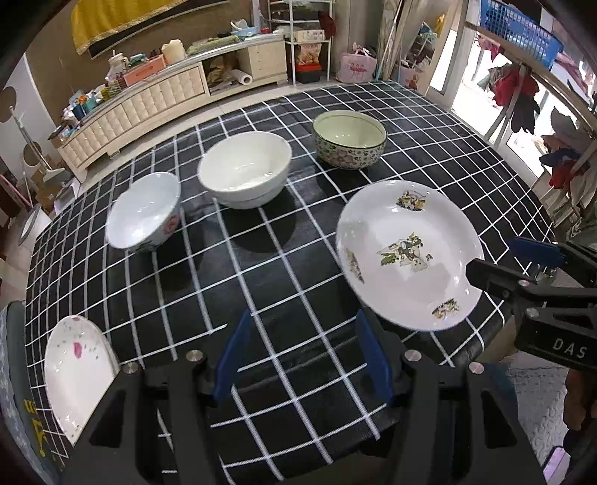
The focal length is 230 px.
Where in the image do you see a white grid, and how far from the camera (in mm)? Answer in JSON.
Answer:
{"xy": [283, 261], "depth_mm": 245}

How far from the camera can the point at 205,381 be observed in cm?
6.4

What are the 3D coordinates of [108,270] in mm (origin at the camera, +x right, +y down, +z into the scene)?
(-280, 29, 242)

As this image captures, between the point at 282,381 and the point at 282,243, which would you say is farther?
the point at 282,243

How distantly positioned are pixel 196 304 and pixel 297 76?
5.729ft

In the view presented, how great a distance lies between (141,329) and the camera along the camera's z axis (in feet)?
0.679

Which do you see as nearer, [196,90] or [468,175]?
[468,175]

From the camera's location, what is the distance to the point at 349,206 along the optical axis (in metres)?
0.236

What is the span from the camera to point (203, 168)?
0.244 m

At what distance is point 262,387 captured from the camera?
18.4cm

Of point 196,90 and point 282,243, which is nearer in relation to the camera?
point 282,243

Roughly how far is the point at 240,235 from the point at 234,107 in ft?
4.549

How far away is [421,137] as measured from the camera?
0.359 meters

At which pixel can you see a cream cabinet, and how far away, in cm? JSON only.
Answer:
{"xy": [149, 100], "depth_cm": 96.8}

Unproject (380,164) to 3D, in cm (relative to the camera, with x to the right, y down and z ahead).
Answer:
(11.9, -13.0, 31.6)

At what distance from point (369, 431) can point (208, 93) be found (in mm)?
1747

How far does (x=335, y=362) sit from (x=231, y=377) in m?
0.143

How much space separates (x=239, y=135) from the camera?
0.875ft

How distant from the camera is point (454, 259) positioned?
0.231m
